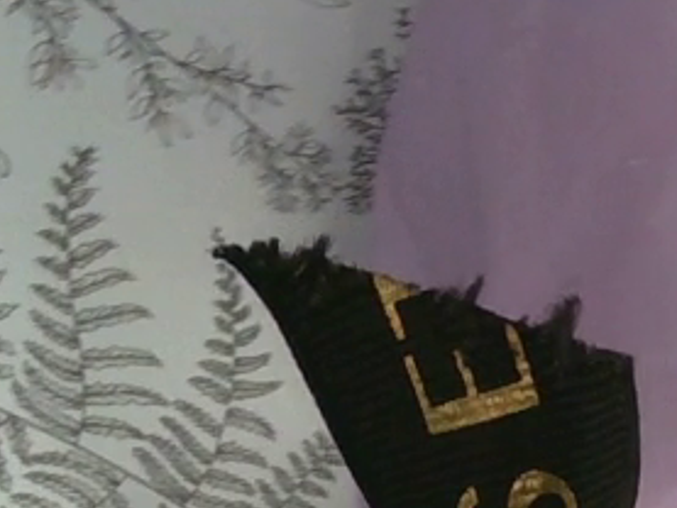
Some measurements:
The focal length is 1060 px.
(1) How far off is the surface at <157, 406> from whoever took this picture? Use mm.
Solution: Close to 218 millimetres.
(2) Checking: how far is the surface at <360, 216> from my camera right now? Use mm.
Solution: It's roughly 232 millimetres from the lens.
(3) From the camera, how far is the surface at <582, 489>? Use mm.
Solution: Maybe 88 millimetres.
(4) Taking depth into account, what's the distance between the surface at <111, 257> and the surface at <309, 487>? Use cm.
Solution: That's roughly 6.2 centimetres.
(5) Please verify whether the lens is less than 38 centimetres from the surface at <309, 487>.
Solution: Yes
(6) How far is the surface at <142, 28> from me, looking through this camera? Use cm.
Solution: I'd say 22.0 centimetres.
